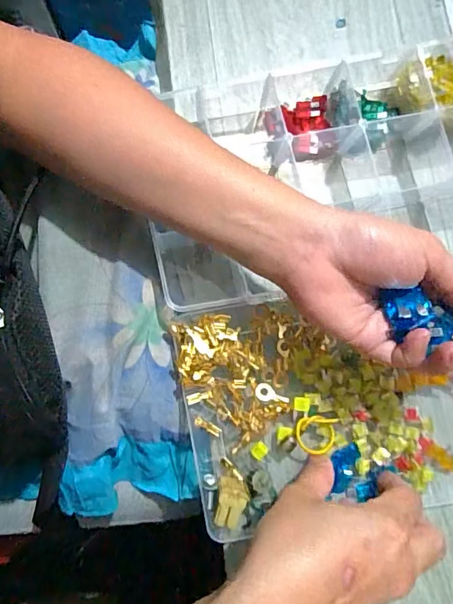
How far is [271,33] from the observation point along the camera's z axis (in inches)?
15.31

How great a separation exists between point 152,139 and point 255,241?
8.9 cm

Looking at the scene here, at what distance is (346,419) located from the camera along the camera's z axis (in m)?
0.352

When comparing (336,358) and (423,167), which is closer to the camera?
(336,358)

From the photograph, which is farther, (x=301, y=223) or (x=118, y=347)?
(x=118, y=347)

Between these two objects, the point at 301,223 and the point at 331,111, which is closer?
the point at 301,223

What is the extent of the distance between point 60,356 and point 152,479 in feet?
0.445

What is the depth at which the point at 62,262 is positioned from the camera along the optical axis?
13.25 inches

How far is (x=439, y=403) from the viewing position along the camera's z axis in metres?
0.372

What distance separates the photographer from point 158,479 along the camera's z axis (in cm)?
38.7

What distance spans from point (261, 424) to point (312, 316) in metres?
0.105

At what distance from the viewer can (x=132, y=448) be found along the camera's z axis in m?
0.373

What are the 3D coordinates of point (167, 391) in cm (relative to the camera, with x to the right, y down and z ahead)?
(-4.7, 6.5, 34.5)

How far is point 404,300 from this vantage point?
0.285 m

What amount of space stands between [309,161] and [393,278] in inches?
6.18

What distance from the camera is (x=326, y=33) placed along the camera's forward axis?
15.53 inches

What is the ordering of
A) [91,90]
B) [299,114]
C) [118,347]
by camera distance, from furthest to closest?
[299,114] → [118,347] → [91,90]

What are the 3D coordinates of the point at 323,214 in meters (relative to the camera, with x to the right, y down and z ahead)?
(0.055, -0.052, 0.267)

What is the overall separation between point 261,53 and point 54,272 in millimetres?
265

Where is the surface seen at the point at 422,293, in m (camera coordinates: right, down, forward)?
(0.113, -0.007, 0.285)

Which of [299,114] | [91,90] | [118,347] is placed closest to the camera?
[91,90]

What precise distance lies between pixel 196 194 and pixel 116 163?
5.5 centimetres

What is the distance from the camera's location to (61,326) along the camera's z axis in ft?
1.092
